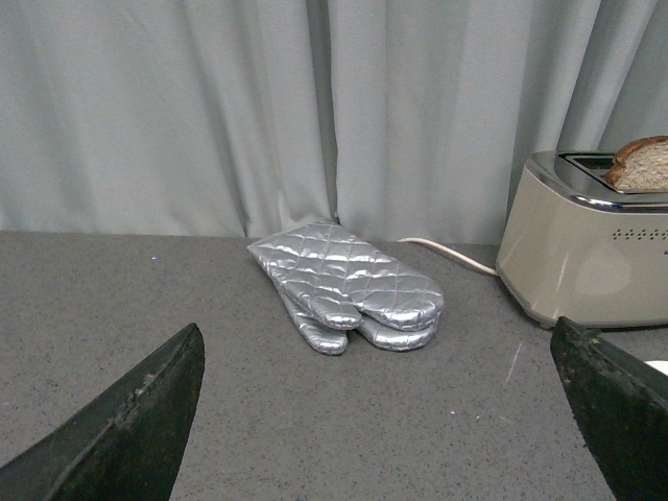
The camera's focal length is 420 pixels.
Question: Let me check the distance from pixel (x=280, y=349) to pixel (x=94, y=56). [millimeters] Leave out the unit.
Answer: 450

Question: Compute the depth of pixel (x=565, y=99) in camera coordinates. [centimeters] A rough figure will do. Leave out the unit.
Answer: 55

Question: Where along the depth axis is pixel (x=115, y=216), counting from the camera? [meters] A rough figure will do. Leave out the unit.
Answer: 0.67

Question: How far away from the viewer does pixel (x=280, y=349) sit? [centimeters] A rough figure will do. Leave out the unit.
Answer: 48

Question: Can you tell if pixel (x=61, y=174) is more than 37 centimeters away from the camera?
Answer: Yep.

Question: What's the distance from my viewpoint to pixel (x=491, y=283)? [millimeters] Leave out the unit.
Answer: 601

